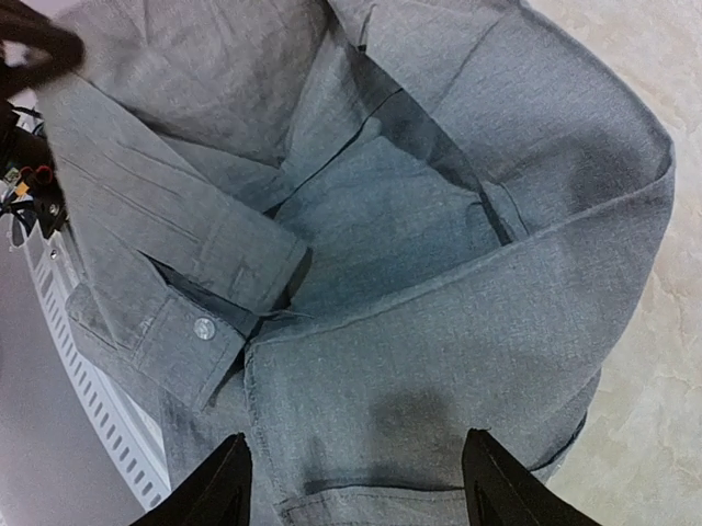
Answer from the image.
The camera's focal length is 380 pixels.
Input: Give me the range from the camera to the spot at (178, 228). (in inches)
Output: 7.1 in.
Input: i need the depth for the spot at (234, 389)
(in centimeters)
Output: 18.5 cm.
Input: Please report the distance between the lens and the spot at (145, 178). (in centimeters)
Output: 17.2 cm.
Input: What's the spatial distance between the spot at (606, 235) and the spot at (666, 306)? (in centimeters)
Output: 9.6 cm.
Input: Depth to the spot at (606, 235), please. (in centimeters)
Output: 11.6 cm.
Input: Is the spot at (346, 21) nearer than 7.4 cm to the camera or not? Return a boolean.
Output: False
